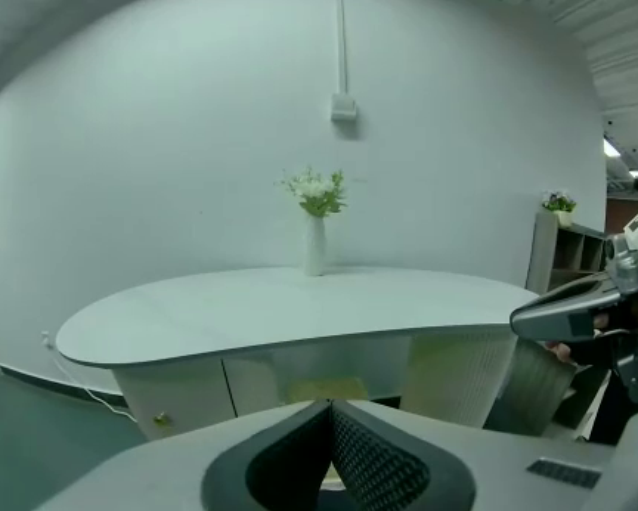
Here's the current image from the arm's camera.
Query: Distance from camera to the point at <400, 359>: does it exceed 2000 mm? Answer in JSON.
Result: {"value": false}
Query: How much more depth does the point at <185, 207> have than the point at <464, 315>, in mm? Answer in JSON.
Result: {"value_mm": 399}
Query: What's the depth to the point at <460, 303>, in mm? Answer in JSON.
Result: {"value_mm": 398}
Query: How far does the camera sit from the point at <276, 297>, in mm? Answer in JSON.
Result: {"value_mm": 457}
